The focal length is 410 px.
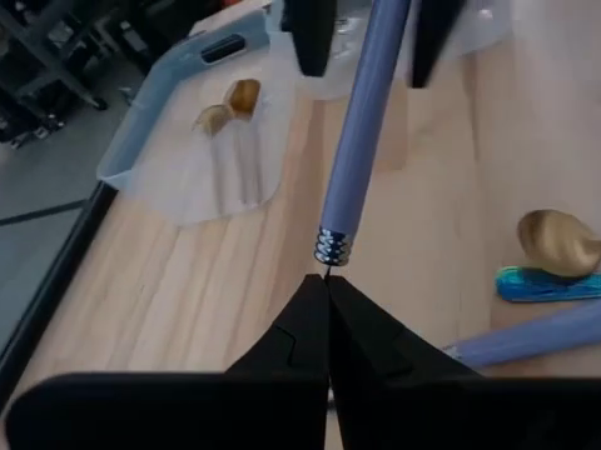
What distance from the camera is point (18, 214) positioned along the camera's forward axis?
9.230 ft

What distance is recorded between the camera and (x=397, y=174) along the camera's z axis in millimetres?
296

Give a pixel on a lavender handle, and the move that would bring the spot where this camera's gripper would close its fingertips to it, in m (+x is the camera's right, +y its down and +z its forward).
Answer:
(361,119), offset (0.005, -0.044, -0.017)

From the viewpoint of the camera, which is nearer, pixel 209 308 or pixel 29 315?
pixel 209 308

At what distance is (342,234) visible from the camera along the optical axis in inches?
3.83

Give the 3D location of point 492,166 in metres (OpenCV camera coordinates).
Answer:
(0.124, -0.037, 0.262)

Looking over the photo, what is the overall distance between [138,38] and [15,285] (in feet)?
5.68

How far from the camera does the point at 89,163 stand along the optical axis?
9.080 ft

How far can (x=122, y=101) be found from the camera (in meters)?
3.18

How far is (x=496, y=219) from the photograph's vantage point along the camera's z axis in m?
0.24

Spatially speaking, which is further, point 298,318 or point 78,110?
point 78,110

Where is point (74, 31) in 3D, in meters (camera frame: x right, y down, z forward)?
(-1.954, -1.671, 3.456)

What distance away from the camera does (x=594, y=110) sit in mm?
253

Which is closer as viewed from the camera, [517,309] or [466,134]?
[517,309]

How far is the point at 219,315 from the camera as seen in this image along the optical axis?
293 millimetres

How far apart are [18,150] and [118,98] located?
1.23m

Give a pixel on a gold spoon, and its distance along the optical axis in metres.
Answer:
(560, 241), 0.200 metres

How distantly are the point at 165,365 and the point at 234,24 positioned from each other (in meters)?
0.34

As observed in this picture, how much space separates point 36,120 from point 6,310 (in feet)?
6.83
